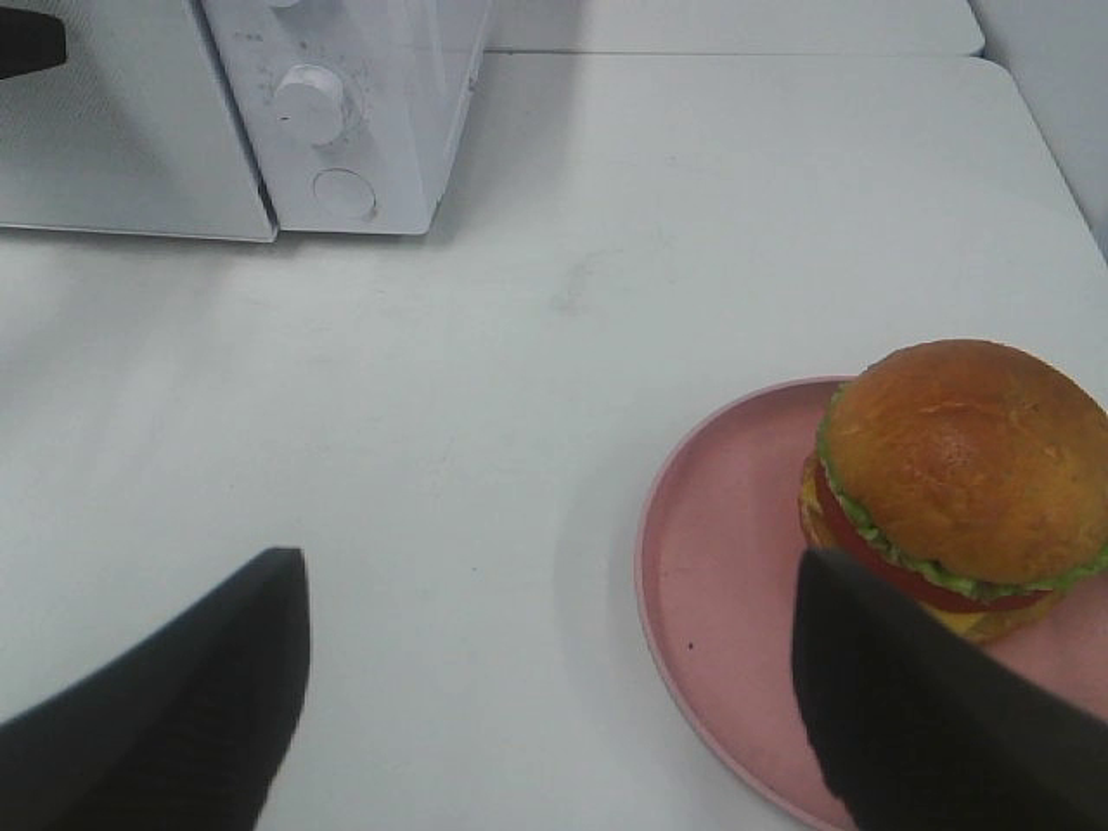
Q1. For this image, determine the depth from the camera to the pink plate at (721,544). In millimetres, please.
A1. 394 millimetres

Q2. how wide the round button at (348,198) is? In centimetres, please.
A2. 3.5 centimetres

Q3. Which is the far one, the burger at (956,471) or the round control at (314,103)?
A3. The round control

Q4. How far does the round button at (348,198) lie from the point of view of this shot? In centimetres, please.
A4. 50.9 centimetres

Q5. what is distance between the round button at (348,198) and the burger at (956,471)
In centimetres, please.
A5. 36.0 centimetres

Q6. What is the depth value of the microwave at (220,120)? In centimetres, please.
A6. 47.8 centimetres

